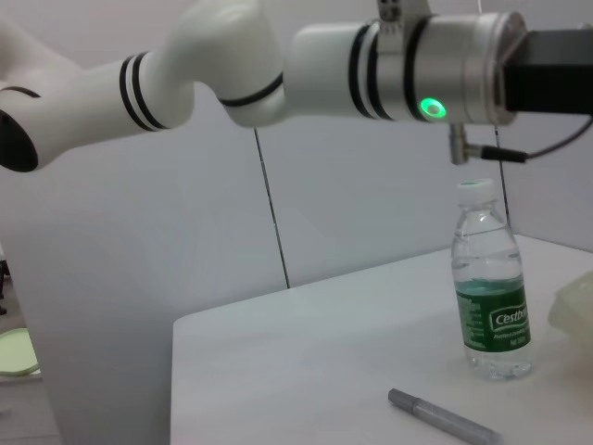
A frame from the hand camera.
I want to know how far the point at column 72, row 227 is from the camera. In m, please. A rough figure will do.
0.84 m.
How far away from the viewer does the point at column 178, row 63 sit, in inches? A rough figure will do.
17 in.
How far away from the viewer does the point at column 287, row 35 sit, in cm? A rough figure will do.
87 cm.
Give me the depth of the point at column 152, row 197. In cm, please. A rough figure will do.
86 cm.
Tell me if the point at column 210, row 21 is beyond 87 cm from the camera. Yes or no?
No.
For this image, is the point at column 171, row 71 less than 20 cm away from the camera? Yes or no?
No.
